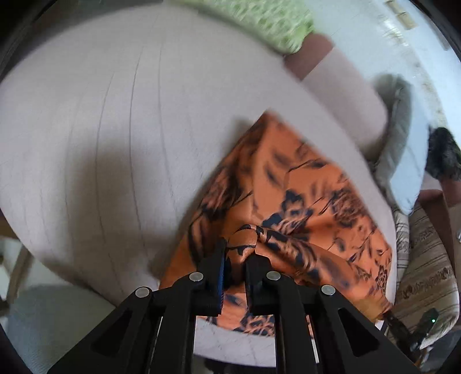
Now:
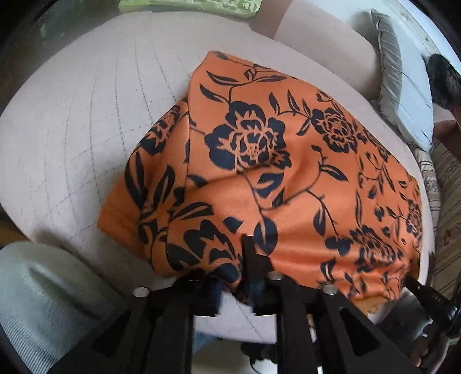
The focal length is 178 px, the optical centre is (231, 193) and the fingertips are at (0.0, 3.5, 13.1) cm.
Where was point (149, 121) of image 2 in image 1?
[199, 174]
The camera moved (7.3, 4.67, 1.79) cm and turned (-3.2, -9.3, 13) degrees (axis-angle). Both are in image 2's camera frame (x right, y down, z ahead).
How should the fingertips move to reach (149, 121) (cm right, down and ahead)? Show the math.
In image 1: (199, 174)
Lens distortion: too large to triangulate
Estimated depth ≈ 15.0 cm
Right of the camera ≈ -8.0 cm
Down from the camera ≈ -7.0 cm
From the fingertips = (right, down, depth) - fingertips = (-8.0, -7.0, 15.0) - (0.0, 3.5, 13.1) = (-8.0, -10.5, 1.9) cm
Between the fingers? no
